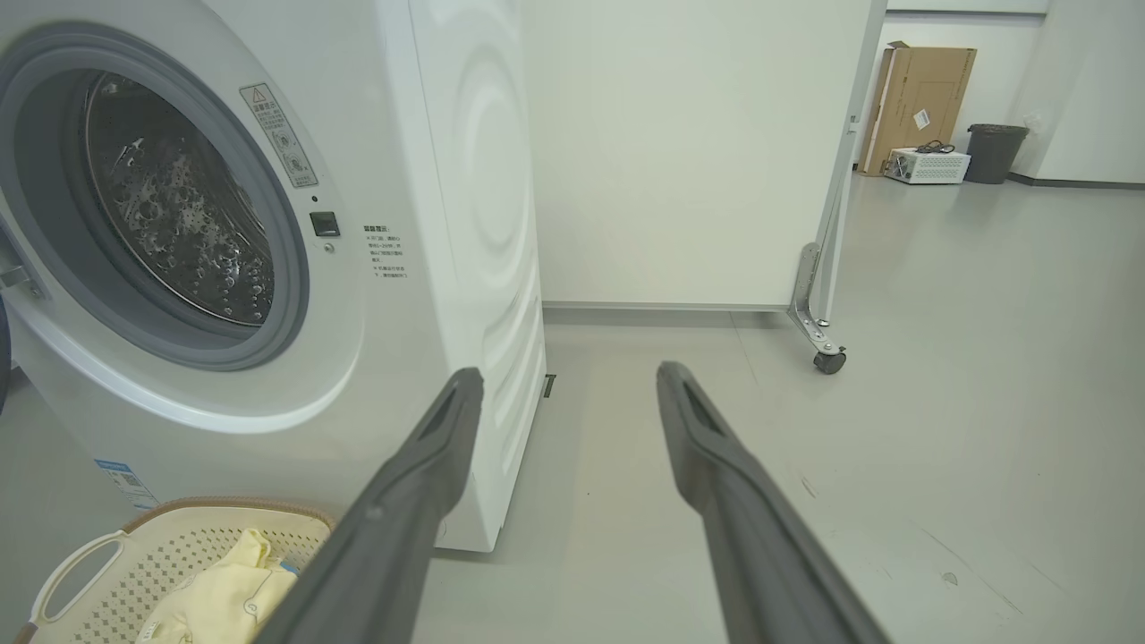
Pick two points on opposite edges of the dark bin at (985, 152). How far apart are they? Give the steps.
Physical size ≈ 27.1 cm
Opposite edges: (966, 151), (1015, 156)
Size in pixels = √((1015 - 966)² + (156 - 151)²) = 49 px
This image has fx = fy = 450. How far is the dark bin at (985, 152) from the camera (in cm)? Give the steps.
Depth = focal length × physical size / size in pixels = 450 × 27.1 / 49 = 248.9 cm
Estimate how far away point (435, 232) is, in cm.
38.0
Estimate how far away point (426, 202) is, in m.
0.36
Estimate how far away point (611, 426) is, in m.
0.82
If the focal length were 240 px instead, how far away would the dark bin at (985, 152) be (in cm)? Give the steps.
Depth = focal length × physical size / size in pixels = 240 × 27.1 / 49 = 132.7 cm
